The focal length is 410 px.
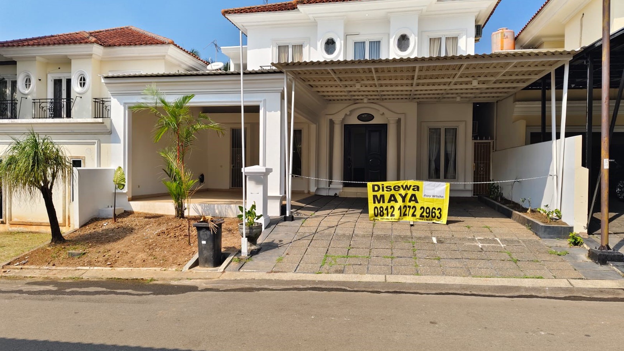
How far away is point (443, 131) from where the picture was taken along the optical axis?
1490 centimetres

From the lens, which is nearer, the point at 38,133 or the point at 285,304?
the point at 285,304

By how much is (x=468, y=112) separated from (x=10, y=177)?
1341 cm

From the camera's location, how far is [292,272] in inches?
273

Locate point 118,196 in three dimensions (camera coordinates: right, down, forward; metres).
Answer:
(-5.37, 0.59, 11.37)

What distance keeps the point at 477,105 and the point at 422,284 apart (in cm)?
1299

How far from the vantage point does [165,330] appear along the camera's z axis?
14.7 feet

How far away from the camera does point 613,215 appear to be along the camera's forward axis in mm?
10328

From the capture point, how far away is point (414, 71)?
9.95 m

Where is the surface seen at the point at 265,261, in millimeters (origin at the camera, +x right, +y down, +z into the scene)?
(-857, 1569, 7480)

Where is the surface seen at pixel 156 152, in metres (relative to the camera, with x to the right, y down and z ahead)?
(-5.18, -0.78, 13.62)

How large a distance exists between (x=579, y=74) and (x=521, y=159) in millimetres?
2605

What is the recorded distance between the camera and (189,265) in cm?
735

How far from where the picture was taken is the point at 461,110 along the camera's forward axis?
14531mm

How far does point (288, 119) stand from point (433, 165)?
21.0 ft

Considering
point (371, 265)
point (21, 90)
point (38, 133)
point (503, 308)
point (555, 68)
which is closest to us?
point (503, 308)

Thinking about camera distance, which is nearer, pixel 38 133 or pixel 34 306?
pixel 34 306

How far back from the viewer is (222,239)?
28.9 ft

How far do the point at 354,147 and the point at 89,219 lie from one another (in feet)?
29.1

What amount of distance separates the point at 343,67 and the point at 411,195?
3.30 m

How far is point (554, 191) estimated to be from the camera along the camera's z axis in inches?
344

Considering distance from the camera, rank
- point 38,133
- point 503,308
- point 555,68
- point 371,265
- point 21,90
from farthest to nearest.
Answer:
point 21,90
point 38,133
point 555,68
point 371,265
point 503,308

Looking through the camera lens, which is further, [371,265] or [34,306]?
[371,265]
